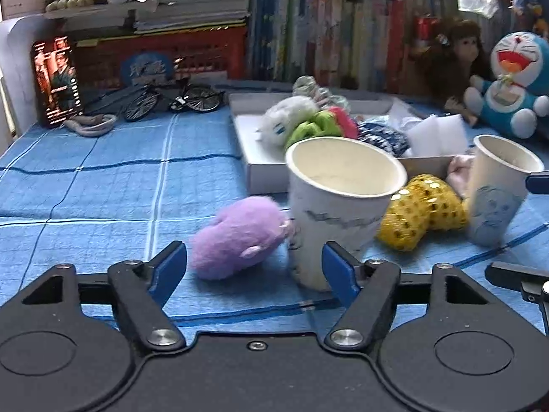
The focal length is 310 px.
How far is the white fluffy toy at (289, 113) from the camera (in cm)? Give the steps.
Physical size ≈ 7.7 cm
Opposite edges: (262, 142), (306, 96)
Apparent size = sqrt((306 - 262)^2 + (142 - 96)^2) = 64 px
Depth = focal length * physical size / apparent size = 310 * 7.7 / 64 = 37.3 cm
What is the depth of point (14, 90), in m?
0.384
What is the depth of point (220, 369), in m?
0.051
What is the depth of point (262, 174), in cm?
29.6
